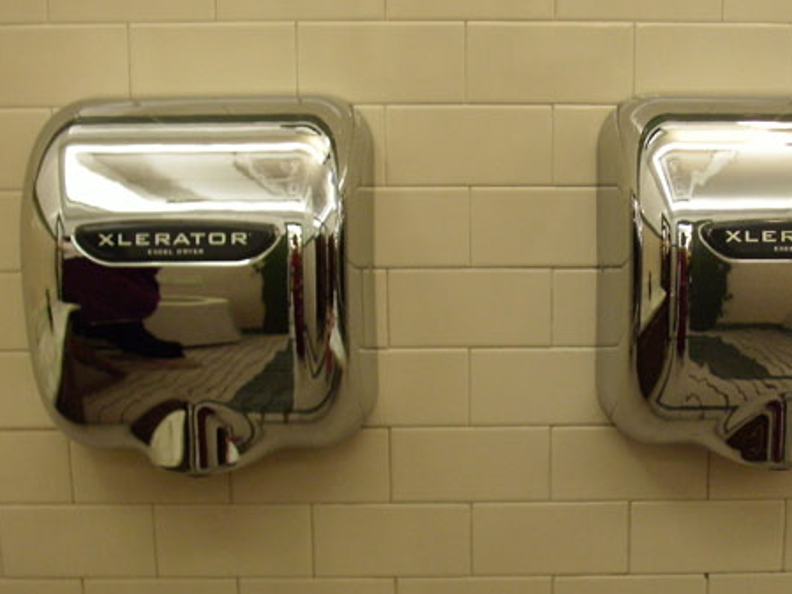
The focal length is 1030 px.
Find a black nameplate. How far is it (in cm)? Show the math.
Pixel: (173, 242)
Edge pixels: (76, 242), (274, 240)
Apparent span = sqrt((274 - 76)^2 + (242 - 240)^2) = 198 px
True span ≈ 16.3 cm
Depth = focal length * true span / apparent span = 1030 * 16.3 / 198 = 84.8 cm
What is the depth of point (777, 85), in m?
0.986
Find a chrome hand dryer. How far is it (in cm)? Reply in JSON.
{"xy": [768, 275], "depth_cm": 86.2}
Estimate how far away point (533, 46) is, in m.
0.969
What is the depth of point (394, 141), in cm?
97.6
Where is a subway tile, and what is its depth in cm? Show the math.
Pixel: (214, 59)
Edge pixels: (133, 59), (295, 57)
Apparent span = sqrt((295 - 133)^2 + (59 - 57)^2) = 162 px
True span ≈ 15.4 cm
Depth = focal length * true span / apparent span = 1030 * 15.4 / 162 = 97.9 cm
